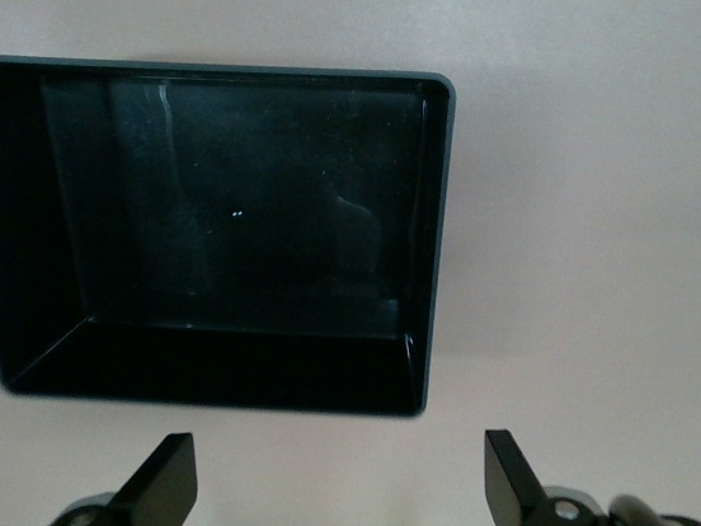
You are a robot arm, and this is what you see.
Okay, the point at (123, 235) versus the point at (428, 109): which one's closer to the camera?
the point at (428, 109)
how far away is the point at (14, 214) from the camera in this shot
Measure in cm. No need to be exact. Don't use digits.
thirty-nine centimetres
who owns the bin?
Can't tell from the photo.
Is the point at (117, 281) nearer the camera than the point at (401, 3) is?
no
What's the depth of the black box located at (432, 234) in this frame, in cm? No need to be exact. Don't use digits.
thirty-three centimetres
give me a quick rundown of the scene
An open dark bin with rounded corners sits on a plain pale surface, partly cut off at the left edge. Nothing obvious is inside it, just some faint marks and reflections. The dark gripper tips poke in along the bottom of the frame.
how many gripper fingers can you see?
Two gripper fingers are visible.
